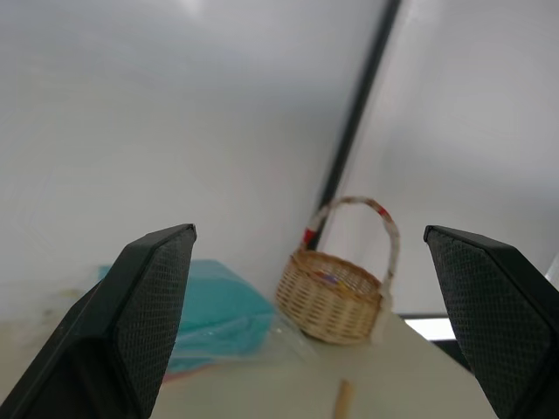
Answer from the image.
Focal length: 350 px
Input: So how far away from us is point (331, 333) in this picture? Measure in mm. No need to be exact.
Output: 594 millimeters or so.
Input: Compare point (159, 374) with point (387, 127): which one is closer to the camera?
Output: The closer one is point (159, 374).
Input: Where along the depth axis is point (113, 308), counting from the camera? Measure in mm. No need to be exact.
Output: It's roughly 61 millimeters from the lens.
